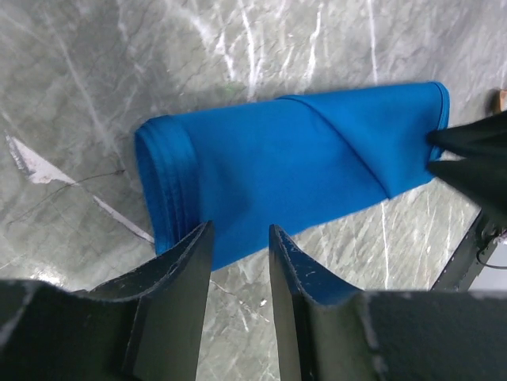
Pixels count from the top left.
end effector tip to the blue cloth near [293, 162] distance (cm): 5
